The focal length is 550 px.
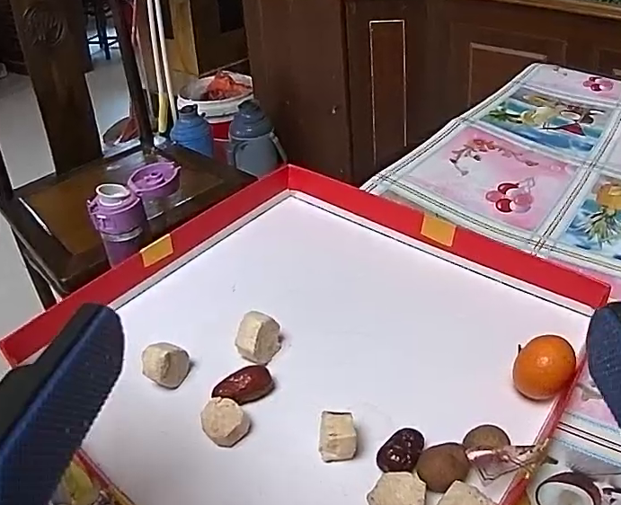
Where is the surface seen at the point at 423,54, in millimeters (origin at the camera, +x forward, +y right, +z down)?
(1511, 329, -572)

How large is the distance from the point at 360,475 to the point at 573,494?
0.104 m

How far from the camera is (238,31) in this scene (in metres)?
2.155

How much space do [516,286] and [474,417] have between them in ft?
0.358

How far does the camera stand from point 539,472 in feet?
0.803

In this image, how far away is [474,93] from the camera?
1.477 meters

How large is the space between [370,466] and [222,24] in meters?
2.122

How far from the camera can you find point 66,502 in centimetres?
24.4

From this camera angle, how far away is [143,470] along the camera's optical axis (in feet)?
0.834

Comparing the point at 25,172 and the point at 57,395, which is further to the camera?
the point at 25,172

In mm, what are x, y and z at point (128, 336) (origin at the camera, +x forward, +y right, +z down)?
(329, -112, 55)

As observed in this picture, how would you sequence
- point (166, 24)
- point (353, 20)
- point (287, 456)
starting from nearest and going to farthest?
1. point (287, 456)
2. point (353, 20)
3. point (166, 24)

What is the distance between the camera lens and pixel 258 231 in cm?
40.9

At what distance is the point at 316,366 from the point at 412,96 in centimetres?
142.1

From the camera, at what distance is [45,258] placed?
0.878 metres

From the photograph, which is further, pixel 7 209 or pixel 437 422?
pixel 7 209

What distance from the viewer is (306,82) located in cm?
165.8

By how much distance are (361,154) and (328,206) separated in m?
1.318

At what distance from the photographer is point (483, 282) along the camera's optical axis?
0.353 metres

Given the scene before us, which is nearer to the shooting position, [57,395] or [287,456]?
[57,395]

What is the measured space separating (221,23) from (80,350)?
2.210m

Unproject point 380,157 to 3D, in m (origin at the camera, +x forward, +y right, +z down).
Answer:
(1.713, 0.220, -0.297)

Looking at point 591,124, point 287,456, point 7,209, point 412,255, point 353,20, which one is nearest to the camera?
point 287,456
